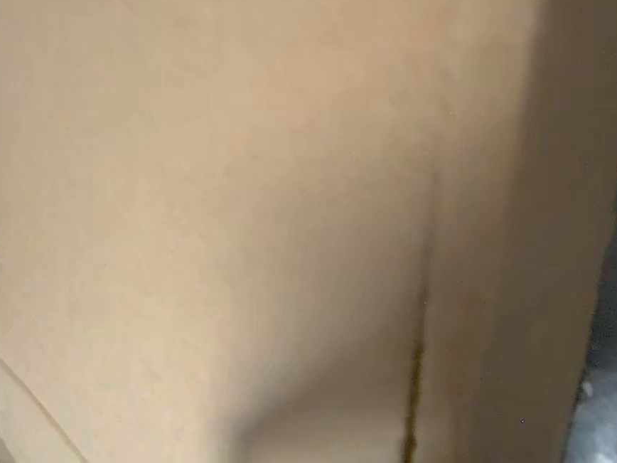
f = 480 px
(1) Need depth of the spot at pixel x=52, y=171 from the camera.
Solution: Somewhere near 148mm.
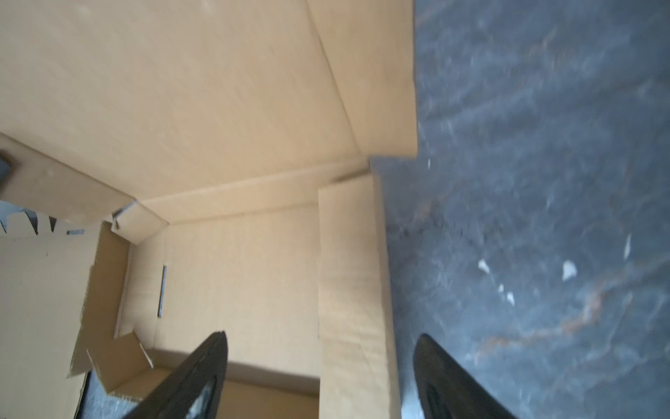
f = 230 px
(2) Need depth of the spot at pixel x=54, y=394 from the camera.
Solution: Somewhere near 340mm.
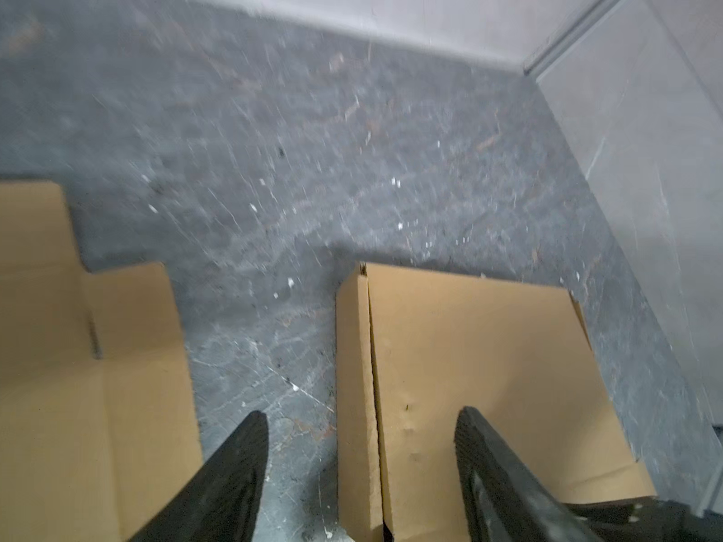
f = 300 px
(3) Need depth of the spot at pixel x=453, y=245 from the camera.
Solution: Somewhere near 360mm.
